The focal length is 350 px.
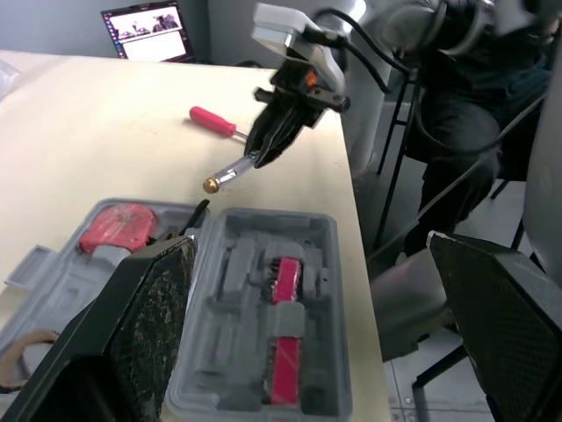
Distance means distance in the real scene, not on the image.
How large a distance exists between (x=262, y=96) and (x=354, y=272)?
0.185 meters

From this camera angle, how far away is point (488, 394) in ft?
0.247

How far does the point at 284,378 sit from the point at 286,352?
0.018 m

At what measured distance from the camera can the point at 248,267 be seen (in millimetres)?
299

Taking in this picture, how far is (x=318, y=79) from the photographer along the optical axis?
0.303 metres

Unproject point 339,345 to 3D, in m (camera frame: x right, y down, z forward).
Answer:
(0.039, 0.095, 0.244)

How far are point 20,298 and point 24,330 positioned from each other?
41 mm

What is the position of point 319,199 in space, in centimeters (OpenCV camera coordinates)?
(4.0, -1.3, 39.5)

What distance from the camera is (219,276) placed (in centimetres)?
29.2

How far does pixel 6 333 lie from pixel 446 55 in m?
0.460

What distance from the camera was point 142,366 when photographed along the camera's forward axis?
0.213 feet

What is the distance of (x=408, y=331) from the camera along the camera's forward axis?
17.29 inches

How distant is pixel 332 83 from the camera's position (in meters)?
0.307

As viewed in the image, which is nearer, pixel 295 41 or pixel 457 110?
pixel 295 41

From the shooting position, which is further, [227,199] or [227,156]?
[227,156]

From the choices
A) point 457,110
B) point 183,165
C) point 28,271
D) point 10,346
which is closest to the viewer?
point 10,346

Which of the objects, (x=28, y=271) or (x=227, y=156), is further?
(x=227, y=156)

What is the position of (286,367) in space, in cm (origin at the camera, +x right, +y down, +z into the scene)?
(0.1, 10.4, 22.8)

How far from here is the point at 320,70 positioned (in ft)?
0.976

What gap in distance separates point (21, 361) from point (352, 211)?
0.310m

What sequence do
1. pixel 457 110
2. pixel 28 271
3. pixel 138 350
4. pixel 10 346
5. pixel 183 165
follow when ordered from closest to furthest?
pixel 138 350 → pixel 10 346 → pixel 28 271 → pixel 183 165 → pixel 457 110

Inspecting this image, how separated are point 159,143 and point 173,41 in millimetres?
787

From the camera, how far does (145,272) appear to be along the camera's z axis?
0.227ft
